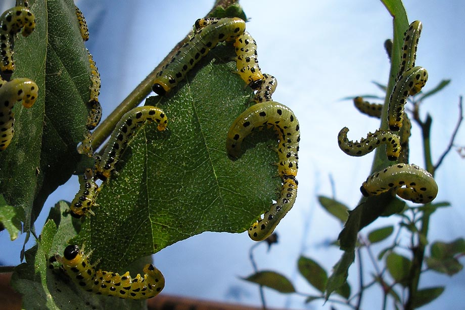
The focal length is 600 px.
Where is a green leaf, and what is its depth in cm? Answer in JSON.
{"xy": [185, 171], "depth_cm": 9.5}
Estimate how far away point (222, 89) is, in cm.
9.6
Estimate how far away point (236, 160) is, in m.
0.10
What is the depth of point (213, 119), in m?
0.10
